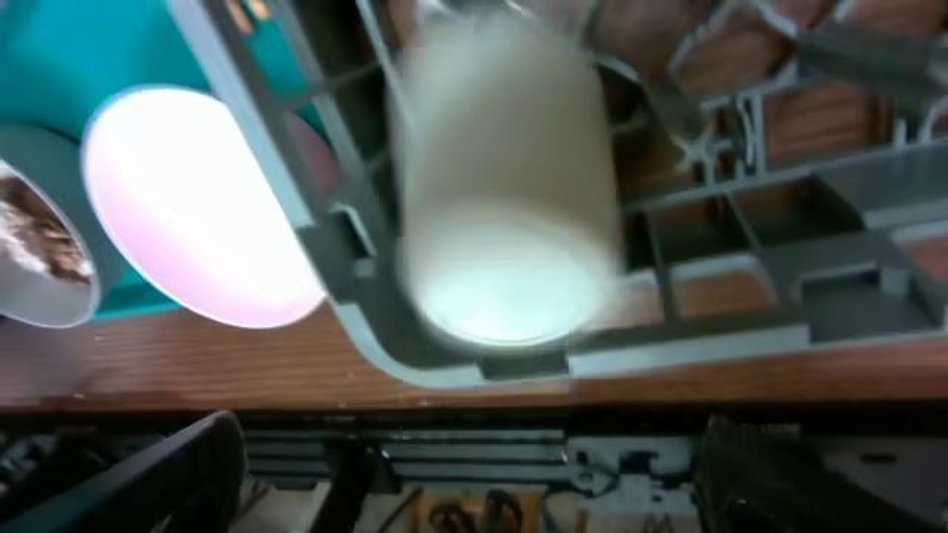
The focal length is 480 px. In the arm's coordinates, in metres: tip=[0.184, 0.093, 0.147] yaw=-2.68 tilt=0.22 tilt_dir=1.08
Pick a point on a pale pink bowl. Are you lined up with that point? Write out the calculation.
Pale pink bowl: at (185, 206)
Going straight down, the gripper lands at: (531, 169)
Error right in the picture ≈ -0.179 m
Error up in the picture ≈ -0.028 m
Picture right, in the arm's axes = (cos(yaw), sin(yaw)) = (cos(-2.68), sin(-2.68)) = (-0.895, -0.445)
Picture up, in the arm's axes = (-sin(yaw), cos(yaw)) = (0.445, -0.895)
Move = error right * picture right + error up * picture up = -0.179 * (-0.895, -0.445) + (-0.028) * (0.445, -0.895) = (0.148, 0.105) m
New position = tip + move = (0.184, 0.093) + (0.148, 0.105) = (0.332, 0.198) m
Length of the move = sqrt(0.148^2 + 0.105^2) = 0.181 m
Lined up (within 0.02 m)? 0.181 >= 0.02, so no
